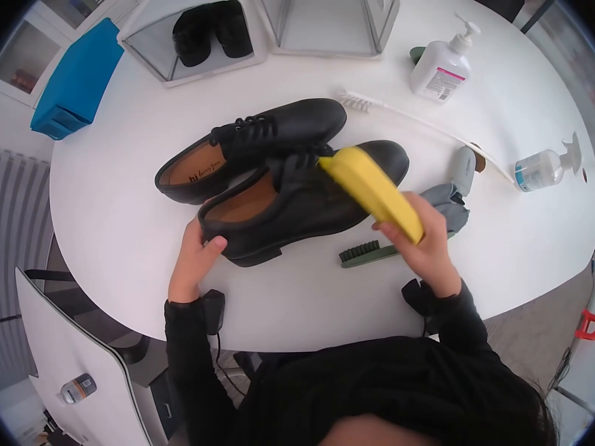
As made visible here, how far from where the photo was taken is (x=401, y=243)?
0.235 m

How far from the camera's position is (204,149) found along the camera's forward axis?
1.042 ft

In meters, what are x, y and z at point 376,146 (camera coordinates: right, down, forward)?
(0.111, -0.108, 0.294)

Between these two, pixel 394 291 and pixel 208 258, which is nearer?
pixel 208 258

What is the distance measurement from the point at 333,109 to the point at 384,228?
197 mm

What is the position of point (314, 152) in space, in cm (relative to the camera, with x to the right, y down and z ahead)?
(2.0, -8.0, 25.1)

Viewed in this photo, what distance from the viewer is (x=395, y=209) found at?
209mm

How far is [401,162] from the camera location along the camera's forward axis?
11.28 inches

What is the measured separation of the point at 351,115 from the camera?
33.4 cm

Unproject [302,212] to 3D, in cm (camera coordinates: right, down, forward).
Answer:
(0.5, -1.2, 27.0)

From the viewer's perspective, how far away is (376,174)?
0.658 ft

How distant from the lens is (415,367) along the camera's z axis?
0.171m

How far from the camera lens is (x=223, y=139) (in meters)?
0.245

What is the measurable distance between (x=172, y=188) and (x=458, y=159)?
466 mm

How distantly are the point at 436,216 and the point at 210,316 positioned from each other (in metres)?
0.334

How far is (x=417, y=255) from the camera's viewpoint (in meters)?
0.230

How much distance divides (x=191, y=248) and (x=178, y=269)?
0.041 meters

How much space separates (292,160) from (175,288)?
0.750 feet

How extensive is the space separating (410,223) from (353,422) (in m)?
0.203
